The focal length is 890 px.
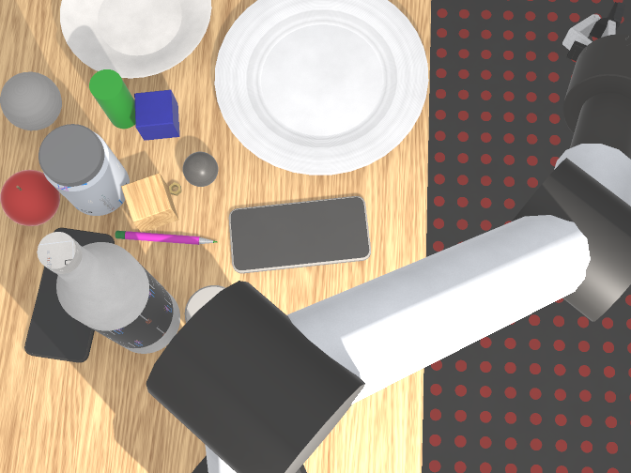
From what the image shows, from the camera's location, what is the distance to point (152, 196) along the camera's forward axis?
3.214ft

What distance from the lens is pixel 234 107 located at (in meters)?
1.037

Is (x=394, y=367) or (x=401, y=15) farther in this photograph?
(x=401, y=15)

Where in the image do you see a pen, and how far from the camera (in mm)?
[161, 237], 1003 mm

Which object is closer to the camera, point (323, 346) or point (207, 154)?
point (323, 346)

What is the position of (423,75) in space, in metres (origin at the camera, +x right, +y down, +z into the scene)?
(0.126, -0.189, 1.034)

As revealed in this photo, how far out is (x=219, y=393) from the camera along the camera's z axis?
17.46 inches

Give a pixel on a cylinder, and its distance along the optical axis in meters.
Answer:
[114, 98], 0.974 meters

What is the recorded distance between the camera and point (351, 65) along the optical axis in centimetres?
105.5

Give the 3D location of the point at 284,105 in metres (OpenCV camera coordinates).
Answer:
(-0.037, -0.154, 1.045)

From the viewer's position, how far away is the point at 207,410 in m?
0.447

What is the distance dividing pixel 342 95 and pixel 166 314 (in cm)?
33.3

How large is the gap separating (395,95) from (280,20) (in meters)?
0.169

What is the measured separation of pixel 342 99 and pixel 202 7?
20.3 centimetres

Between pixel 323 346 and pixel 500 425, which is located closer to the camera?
pixel 323 346

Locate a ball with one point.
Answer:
[30, 100]

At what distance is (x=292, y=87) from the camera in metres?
1.051

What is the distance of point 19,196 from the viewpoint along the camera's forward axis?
3.192 feet

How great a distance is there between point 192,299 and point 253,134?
239 millimetres

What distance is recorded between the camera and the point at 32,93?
99.8 cm
